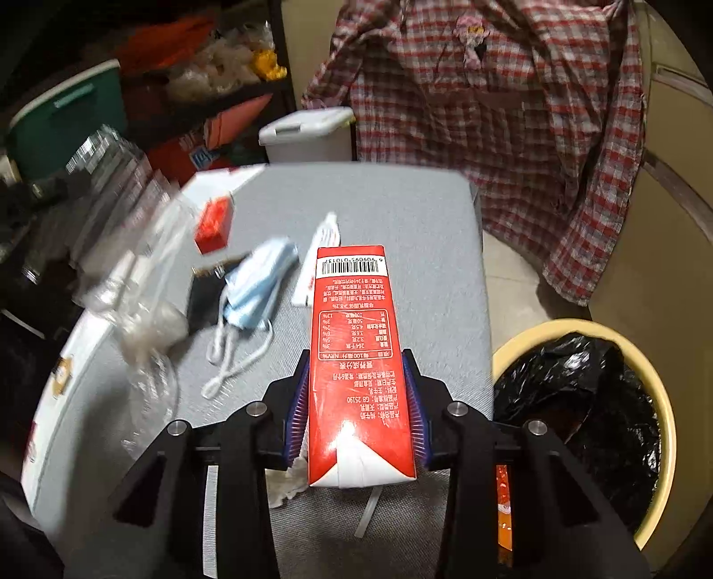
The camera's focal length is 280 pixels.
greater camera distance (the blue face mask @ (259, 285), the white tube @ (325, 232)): The white tube
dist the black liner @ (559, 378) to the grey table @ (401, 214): 23 centimeters
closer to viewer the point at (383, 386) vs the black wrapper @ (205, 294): The point at (383, 386)
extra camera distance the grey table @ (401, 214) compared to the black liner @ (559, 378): 13 centimeters
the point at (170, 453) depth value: 5 centimeters
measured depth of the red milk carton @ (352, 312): 12 centimeters
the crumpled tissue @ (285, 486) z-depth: 12 centimeters
